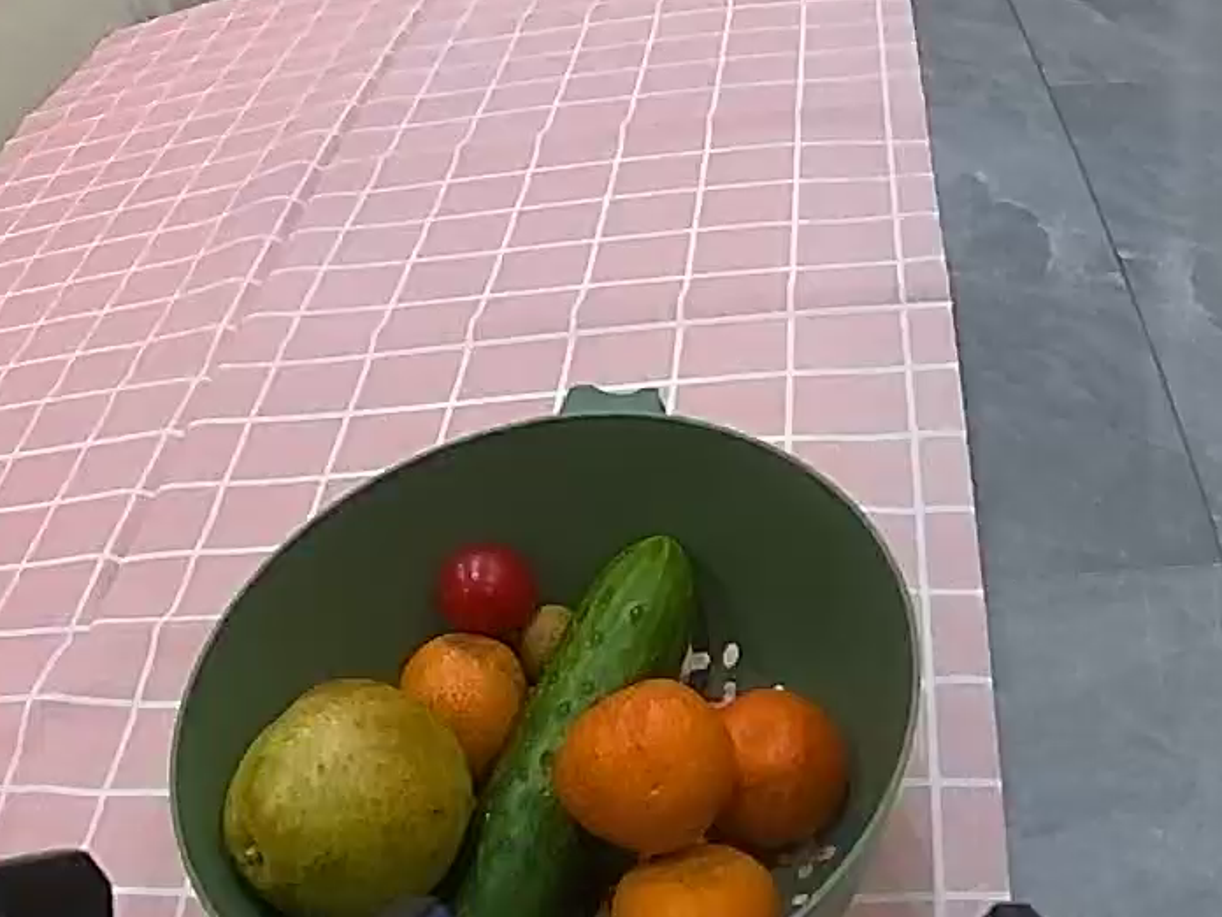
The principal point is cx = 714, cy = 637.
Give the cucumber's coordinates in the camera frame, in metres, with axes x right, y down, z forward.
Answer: (-0.024, 0.003, 0.376)
